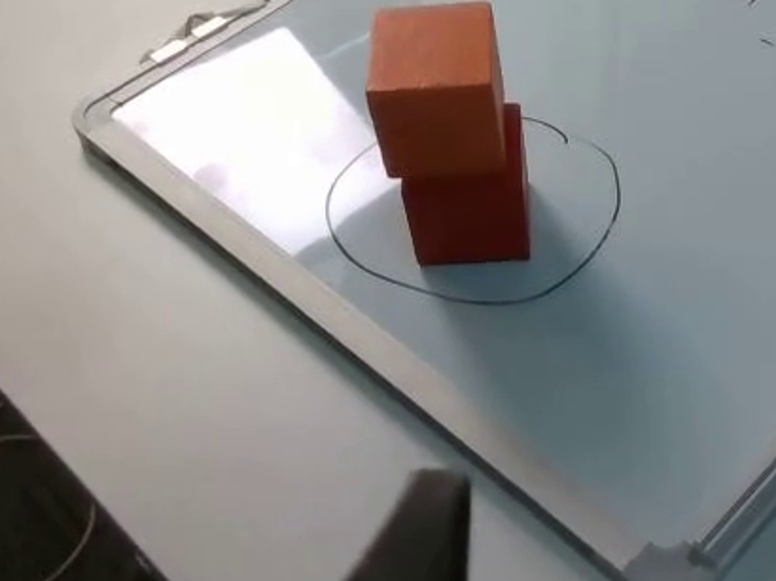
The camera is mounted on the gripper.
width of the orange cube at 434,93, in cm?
5.1 centimeters
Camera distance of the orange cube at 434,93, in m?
0.433 meters
